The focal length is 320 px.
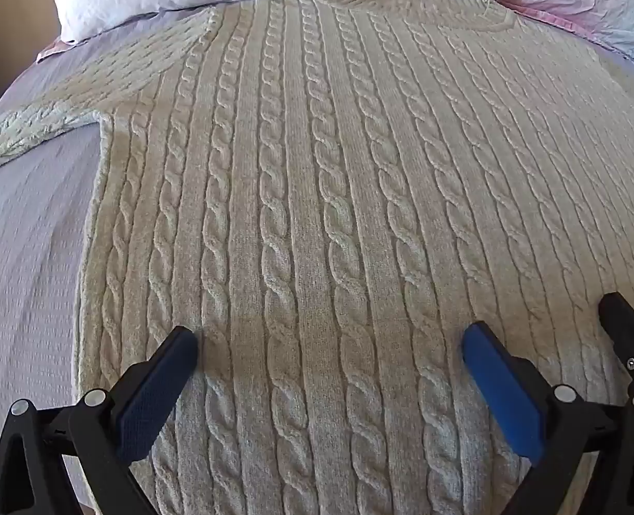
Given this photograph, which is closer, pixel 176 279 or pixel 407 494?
pixel 407 494

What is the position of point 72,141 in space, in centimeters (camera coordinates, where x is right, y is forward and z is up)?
(-18.8, 17.9, 8.4)

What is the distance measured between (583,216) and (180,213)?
209 mm

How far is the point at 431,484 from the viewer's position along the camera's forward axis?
0.291ft

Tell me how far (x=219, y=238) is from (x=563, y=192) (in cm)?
18.0

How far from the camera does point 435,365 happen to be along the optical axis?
0.108 metres

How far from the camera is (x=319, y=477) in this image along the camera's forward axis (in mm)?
93

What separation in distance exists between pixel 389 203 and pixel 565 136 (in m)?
0.146

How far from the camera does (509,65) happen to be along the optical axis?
0.188 metres

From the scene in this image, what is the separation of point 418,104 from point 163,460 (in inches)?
8.48

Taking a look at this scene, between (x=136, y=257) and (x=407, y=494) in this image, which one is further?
(x=136, y=257)

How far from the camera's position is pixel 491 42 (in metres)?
0.204

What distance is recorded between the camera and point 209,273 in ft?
0.415

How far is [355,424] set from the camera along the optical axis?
0.100m

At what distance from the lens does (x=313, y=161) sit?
0.148m

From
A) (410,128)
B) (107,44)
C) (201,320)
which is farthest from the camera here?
(107,44)

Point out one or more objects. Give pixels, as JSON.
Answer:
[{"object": "cream cable-knit sweater", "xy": [321, 190]}, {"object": "lilac sheet", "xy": [4, 263]}]

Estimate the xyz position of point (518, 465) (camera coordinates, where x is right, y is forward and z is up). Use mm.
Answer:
(77, 86, -83)
